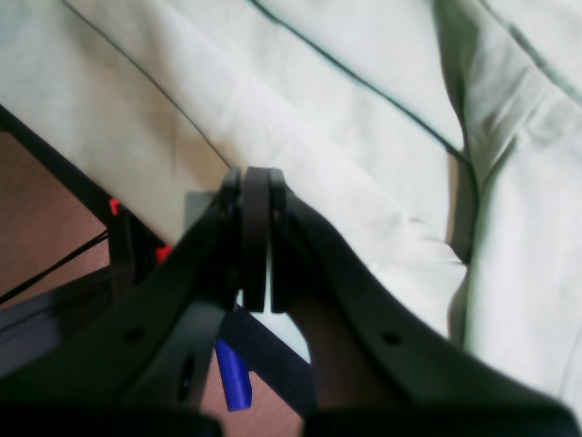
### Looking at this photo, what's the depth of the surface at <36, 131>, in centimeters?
16.8 cm or so.

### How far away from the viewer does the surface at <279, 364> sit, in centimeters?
Roughly 17.9 cm.

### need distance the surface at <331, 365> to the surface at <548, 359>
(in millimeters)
Just about 145 mm.

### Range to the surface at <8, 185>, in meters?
Looks like 0.930 m.

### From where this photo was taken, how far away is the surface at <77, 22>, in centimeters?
The depth is 15.9 cm.

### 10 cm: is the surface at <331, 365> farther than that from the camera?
No.

